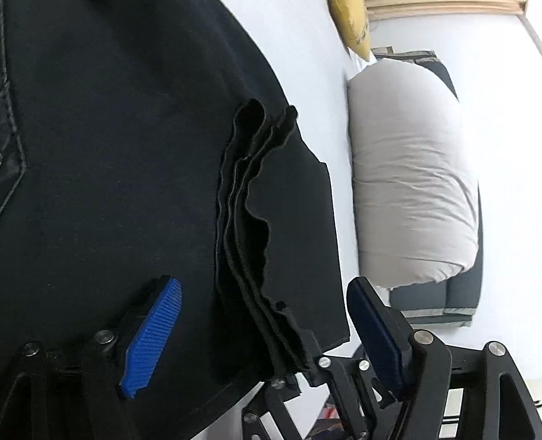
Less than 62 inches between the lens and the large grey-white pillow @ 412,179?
Yep
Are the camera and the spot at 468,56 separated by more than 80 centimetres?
Yep
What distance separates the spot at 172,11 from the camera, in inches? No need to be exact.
4 inches
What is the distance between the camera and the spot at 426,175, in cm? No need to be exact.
62 centimetres
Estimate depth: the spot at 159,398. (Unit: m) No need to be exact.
0.10 metres
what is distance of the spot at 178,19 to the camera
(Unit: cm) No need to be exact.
11 centimetres
